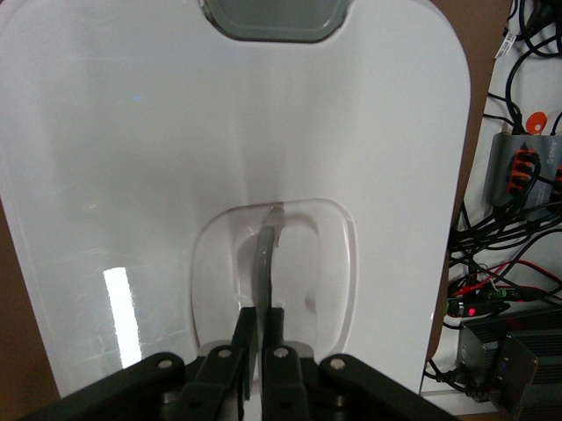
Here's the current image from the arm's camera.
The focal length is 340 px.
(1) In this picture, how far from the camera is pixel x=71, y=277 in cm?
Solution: 19.3 cm.
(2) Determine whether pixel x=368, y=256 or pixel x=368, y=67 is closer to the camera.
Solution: That's pixel x=368, y=67.
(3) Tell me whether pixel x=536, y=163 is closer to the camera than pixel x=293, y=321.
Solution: no
